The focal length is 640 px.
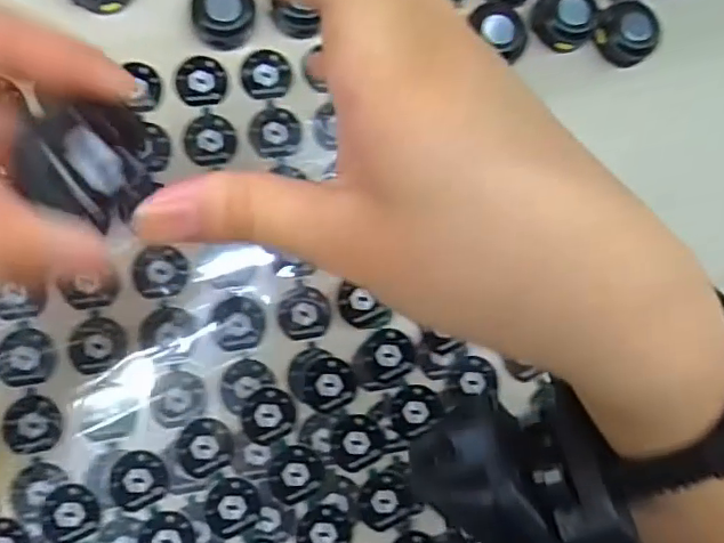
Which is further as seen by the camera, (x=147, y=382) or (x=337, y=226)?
(x=147, y=382)

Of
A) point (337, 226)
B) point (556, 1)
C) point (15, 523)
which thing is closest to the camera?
point (337, 226)

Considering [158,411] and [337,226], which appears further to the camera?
[158,411]

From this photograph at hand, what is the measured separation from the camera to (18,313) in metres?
0.259

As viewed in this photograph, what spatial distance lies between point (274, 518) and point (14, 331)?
0.436 ft

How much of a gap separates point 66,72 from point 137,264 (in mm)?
149

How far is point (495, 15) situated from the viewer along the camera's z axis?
29.8 cm

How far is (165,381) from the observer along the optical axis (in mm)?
265

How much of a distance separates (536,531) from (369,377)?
12.4cm

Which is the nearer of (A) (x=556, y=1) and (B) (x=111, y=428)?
(B) (x=111, y=428)

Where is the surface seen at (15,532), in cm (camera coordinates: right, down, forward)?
(-13.8, 10.4, 24.8)

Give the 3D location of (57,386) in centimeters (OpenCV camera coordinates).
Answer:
(-12.5, 4.7, 25.7)

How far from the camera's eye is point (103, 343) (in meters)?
0.262

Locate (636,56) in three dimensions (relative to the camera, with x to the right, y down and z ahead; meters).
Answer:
(0.132, -0.104, 0.316)

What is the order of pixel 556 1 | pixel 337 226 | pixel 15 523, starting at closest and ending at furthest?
1. pixel 337 226
2. pixel 15 523
3. pixel 556 1

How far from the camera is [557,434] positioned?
0.557 ft

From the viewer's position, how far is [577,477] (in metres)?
0.162

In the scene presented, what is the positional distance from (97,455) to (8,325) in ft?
0.214

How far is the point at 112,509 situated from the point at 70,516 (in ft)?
0.053

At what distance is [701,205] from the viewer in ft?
1.122

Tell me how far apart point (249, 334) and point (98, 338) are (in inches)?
2.46

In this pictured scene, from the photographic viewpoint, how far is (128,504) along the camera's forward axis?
255 millimetres

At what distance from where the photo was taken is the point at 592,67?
32.0 centimetres
